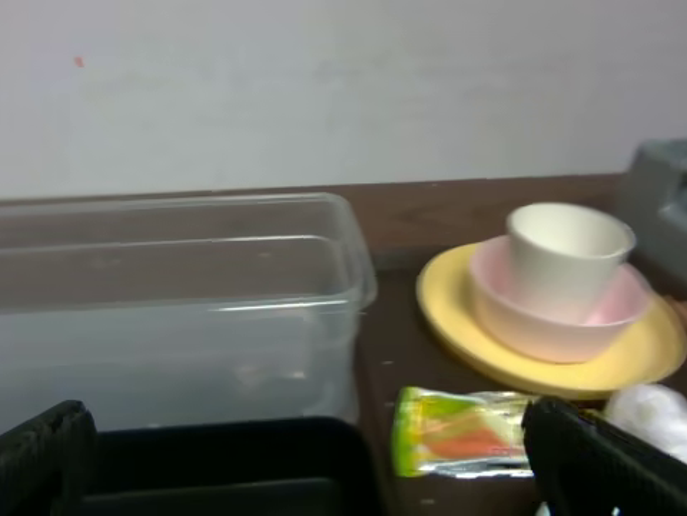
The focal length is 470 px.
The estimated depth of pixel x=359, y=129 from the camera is 582 mm.
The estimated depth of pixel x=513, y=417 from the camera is 288 mm.
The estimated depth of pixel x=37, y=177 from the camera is 547 mm.
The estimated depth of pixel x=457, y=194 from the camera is 600 mm.
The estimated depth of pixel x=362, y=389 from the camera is 315 mm.
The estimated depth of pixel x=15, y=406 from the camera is 248 mm.
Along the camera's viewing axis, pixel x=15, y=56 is 476 mm out.
